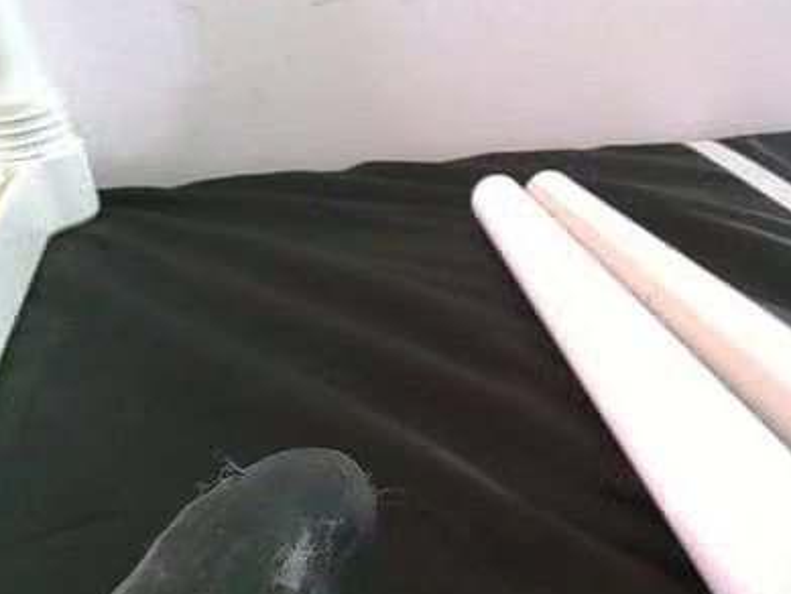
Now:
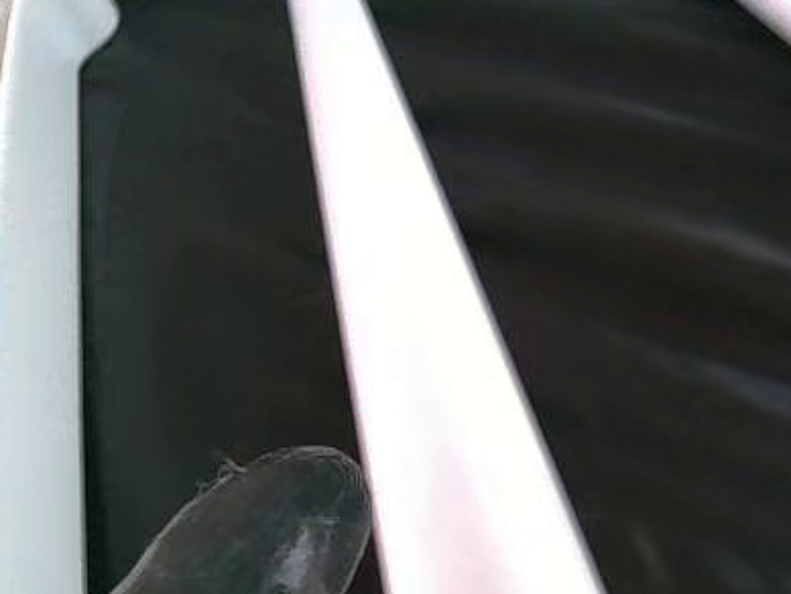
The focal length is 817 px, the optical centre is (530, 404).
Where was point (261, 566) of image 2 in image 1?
on the gripper
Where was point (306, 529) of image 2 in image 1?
on the gripper
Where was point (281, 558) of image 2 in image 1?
on the gripper
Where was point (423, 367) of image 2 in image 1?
hidden
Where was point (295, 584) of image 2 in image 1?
on the gripper
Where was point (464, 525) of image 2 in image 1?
out of view
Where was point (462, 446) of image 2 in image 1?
out of view
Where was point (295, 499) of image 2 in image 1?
on the gripper
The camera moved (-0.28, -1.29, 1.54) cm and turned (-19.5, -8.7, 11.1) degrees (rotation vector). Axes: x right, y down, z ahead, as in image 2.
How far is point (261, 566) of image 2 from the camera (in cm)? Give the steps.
Same point in image 1: it moves with the camera, so can't triangulate
Depth ≈ 7.2 cm
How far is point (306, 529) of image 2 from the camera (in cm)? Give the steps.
Same point in image 1: it moves with the camera, so can't triangulate
Depth ≈ 7.9 cm
